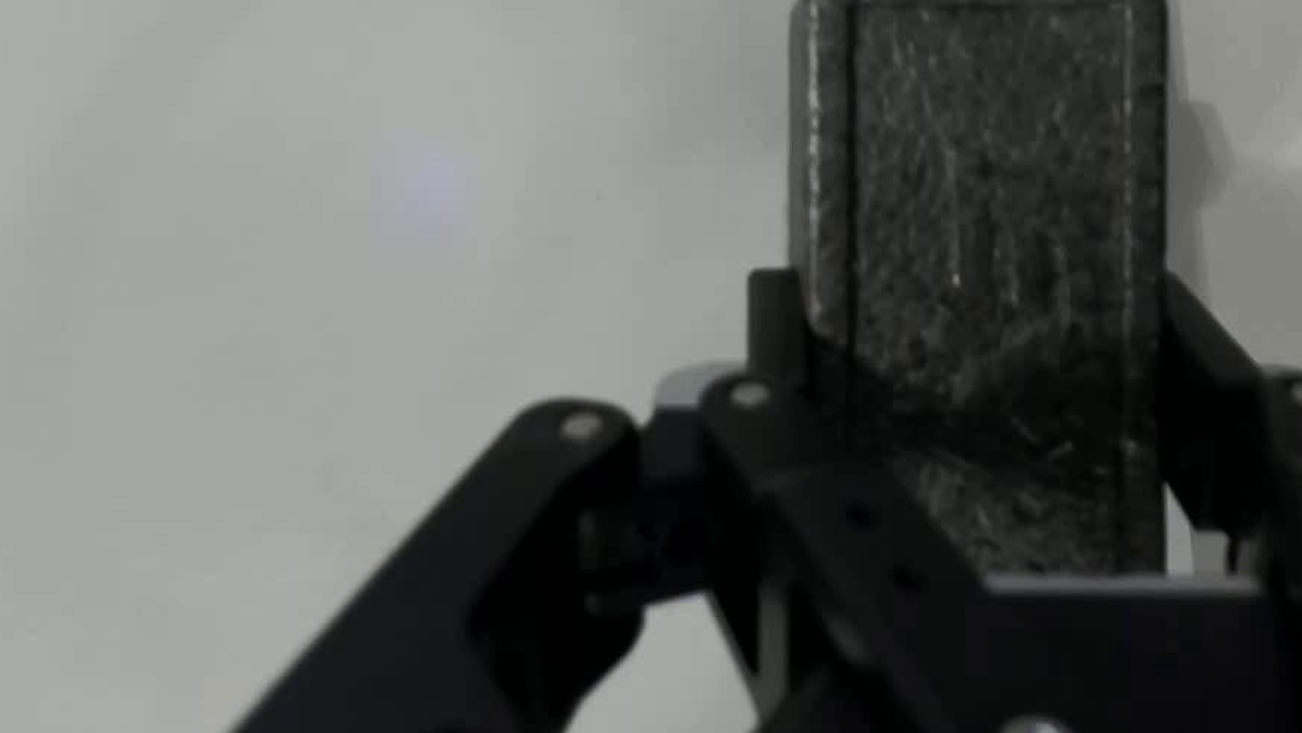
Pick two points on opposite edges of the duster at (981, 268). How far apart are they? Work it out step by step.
Physical size: about 5.1 cm
Endpoints: (794, 268), (1164, 268)
Apparent size = 1164 - 794 = 370 px
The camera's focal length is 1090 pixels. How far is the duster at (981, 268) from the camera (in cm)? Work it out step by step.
Depth = focal length * physical size / apparent size = 1090 * 5.1 / 370 = 15.0 cm
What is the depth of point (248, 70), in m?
0.20
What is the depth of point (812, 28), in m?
0.15
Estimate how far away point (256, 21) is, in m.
0.20
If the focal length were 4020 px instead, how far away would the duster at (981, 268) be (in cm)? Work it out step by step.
Depth = focal length * physical size / apparent size = 4020 * 5.1 / 370 = 55.4 cm
